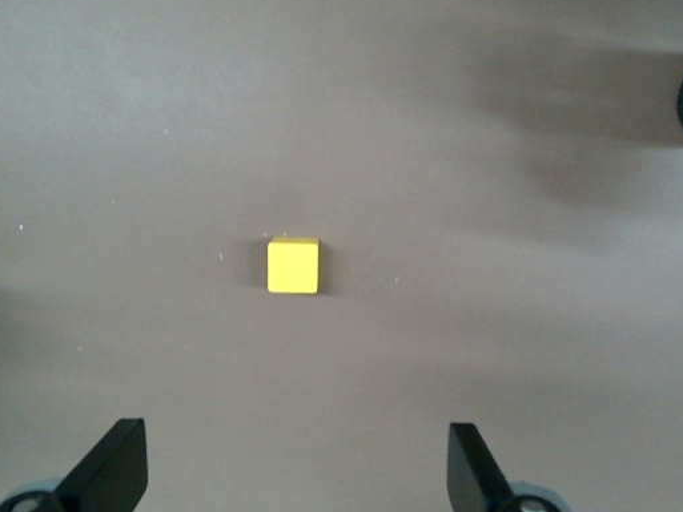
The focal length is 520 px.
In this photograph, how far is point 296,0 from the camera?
0.520 metres

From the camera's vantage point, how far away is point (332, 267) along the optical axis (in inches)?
22.26

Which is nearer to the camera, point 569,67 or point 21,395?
point 569,67

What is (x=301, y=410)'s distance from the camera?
0.592 m

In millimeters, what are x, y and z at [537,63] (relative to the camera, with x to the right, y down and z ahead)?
(204, -201, 532)

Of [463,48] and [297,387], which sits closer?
[463,48]

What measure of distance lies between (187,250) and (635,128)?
499 millimetres

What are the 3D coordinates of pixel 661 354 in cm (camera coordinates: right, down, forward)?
(36.3, 11.2, 58.5)

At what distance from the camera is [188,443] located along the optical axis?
23.52 inches

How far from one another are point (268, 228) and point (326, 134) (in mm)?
118

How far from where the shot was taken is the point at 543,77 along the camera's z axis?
1.755 feet

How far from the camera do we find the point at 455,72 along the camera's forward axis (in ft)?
1.749

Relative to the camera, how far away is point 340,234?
0.560 meters

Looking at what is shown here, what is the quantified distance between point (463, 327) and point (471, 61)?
0.286 m

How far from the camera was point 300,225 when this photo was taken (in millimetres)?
558

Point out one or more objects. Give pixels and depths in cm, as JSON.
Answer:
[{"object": "yellow block", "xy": [292, 266], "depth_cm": 51.5}]

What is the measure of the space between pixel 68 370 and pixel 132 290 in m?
0.122
